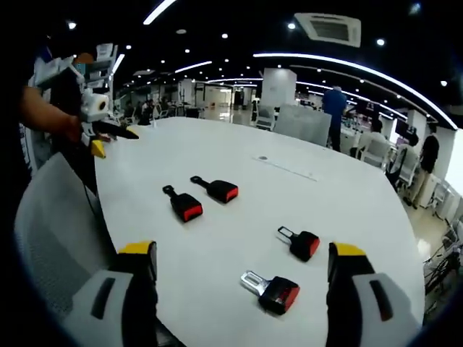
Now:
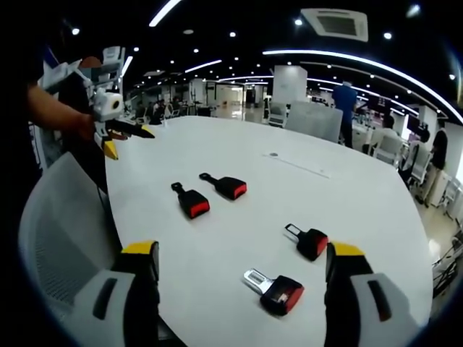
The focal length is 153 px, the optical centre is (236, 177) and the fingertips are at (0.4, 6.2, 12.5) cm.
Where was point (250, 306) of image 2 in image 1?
[248, 306]
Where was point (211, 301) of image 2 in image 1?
[209, 302]
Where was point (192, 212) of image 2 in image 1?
[186, 215]
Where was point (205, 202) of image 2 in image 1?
[198, 206]
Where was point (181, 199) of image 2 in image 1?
[173, 202]
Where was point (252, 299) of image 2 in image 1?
[250, 300]
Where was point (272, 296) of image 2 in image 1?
[270, 296]
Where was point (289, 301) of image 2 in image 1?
[287, 300]
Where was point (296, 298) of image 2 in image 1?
[293, 298]
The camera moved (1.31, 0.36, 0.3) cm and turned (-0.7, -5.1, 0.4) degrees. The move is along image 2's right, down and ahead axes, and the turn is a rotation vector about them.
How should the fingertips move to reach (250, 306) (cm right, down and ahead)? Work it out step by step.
Same point in image 1: (248, 306)
Lens distortion: large, but it has little effect on this depth
Corrected for the turn = (248, 306) rotated by (0.7, 5.1, -0.4) degrees = (263, 304)
Parallax in x = 263 - 250 = 13 px
Pixels from centre = 263 - 236 = 27 px
Depth = (focal length * move right - pixels from centre * move ahead) / parallax = (153 * 1.31 - 27 * 0.3) / 13 = (200.43 - 8.1) / 13 = 192.33 / 13 = 14.8 cm
Right of the camera ≈ 1.8 cm
Down from the camera ≈ 17.0 cm
From the fingertips = (right, down, depth) - fingertips = (1.8, 17.0, 14.8) - (0.4, 6.2, 12.5) = (1.4, 10.8, 2.3) cm
Would the fingertips close on that exact spot? no
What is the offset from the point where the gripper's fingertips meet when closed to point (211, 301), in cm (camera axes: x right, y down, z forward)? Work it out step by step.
Same point in image 1: (209, 302)
Lens distortion: large, but it has little effect on this depth
Corrected for the turn = (209, 302) rotated by (0.7, 5.1, -0.4) degrees = (224, 298)
Parallax in x = 224 - 211 = 13 px
Pixels from centre = 224 - 236 = -12 px
Depth = (focal length * move right - pixels from centre * move ahead) / parallax = (153 * 1.31 - (-12) * 0.3) / 13 = (200.43 - (-3.6)) / 13 = 204.03 / 13 = 15.7 cm
Right of the camera ≈ -3.5 cm
Down from the camera ≈ 16.9 cm
From the fingertips = (right, down, depth) - fingertips = (-3.5, 16.9, 15.7) - (0.4, 6.2, 12.5) = (-3.9, 10.7, 3.2) cm
Would the fingertips close on that exact spot? no
